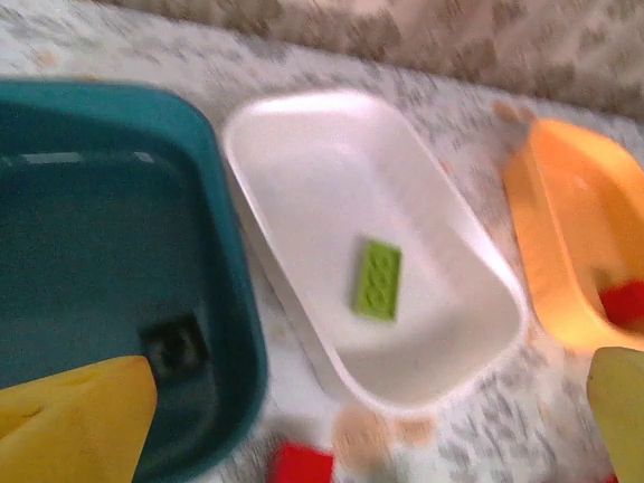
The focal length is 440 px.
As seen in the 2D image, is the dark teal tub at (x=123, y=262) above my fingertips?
yes

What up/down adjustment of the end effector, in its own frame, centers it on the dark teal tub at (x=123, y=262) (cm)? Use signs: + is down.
8.1

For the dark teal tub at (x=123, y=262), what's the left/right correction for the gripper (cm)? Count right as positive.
-16.0

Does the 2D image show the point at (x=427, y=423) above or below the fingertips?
below

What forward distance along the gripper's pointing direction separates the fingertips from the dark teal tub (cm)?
17.5

